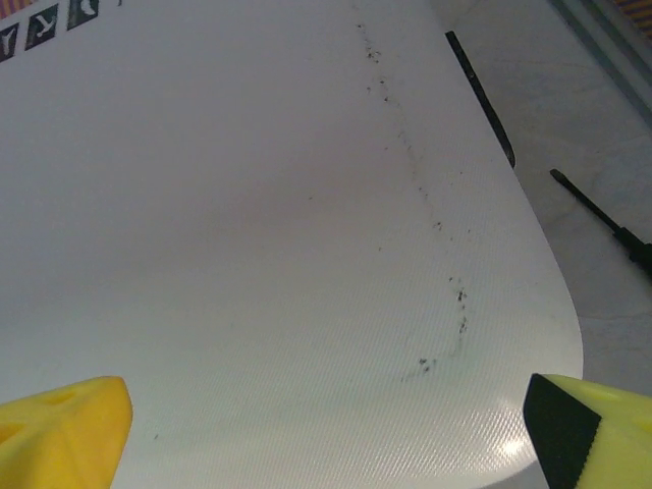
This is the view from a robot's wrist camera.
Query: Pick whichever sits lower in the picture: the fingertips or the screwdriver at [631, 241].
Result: the fingertips
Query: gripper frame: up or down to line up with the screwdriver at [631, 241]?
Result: down
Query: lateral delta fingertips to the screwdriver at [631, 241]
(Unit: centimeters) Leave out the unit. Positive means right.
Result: 21.0
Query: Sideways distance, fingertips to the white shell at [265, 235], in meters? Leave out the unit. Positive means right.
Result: -0.021
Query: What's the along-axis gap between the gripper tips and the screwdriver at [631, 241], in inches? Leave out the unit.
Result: 7.0
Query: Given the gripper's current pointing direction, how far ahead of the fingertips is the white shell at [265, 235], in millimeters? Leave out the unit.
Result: 58
